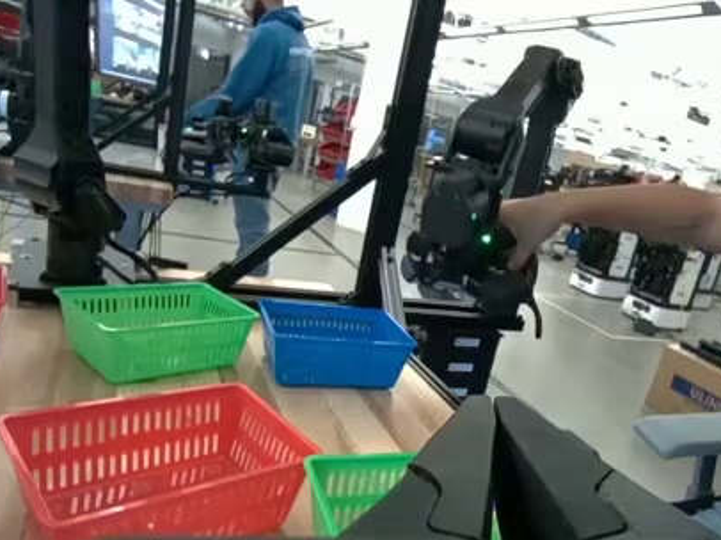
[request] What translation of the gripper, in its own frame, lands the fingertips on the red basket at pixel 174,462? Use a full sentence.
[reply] The TCP reaches the red basket at pixel 174,462 after a tool-frame translation of 8.2 inches left, 7.0 inches down and 10.0 inches forward.
